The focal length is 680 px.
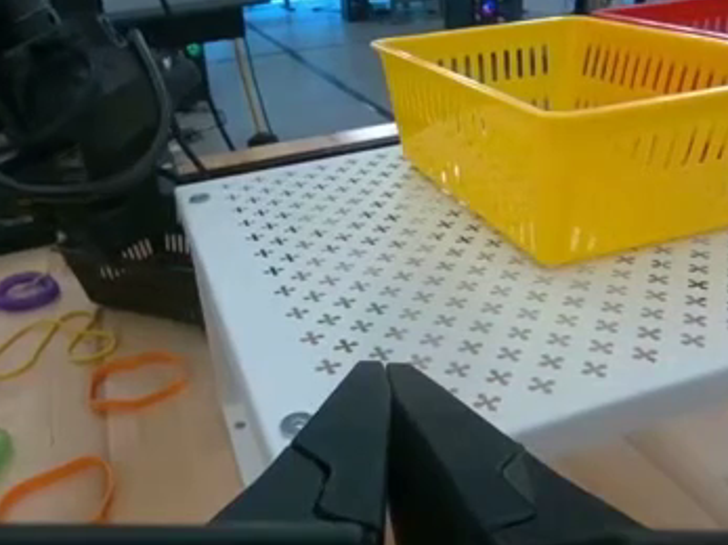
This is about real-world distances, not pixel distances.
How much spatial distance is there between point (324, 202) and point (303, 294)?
8.0 cm

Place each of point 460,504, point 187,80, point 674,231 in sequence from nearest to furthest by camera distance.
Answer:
point 460,504, point 674,231, point 187,80

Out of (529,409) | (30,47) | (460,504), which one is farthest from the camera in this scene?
(30,47)

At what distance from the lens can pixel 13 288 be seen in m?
0.532

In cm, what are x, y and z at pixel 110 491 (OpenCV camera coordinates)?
(-12.8, 11.1, 33.6)

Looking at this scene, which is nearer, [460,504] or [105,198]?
[460,504]

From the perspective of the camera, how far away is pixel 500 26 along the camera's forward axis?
33.1 centimetres

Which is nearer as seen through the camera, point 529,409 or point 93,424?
point 529,409

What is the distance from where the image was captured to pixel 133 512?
323mm

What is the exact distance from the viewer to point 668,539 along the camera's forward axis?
0.036 meters

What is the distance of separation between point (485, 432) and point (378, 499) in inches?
0.79

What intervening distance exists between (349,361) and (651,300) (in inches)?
3.74

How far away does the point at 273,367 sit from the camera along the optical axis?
0.191m

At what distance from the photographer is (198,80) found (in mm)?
444

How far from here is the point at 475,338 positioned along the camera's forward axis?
199 mm

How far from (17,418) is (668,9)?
0.427 meters

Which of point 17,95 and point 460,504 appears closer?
point 460,504

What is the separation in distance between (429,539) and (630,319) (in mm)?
145

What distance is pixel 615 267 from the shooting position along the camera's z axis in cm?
23.1

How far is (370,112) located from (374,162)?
2.888 meters

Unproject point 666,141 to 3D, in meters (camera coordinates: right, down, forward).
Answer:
(0.093, -0.040, 0.213)

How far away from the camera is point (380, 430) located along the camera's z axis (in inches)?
3.12

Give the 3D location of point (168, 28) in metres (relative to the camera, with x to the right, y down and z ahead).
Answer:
(-0.306, -0.382, 1.048)
